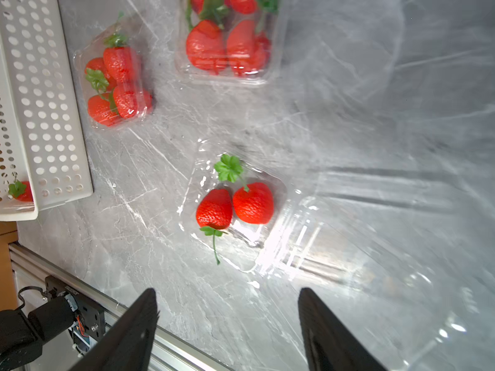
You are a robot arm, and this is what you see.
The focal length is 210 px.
### Give me the fingertip distance to the container seen at <229, 48>.
17.4 centimeters

### Give me the fingertip distance to the strawberry seen at <103, 111>.
25.9 centimeters

### Give me the fingertip distance to the white perforated basket seen at <4, 61>.
38.5 centimeters

### Give me the fingertip distance to the strawberry-filled clamshell seen at <109, 63>.
26.3 centimeters

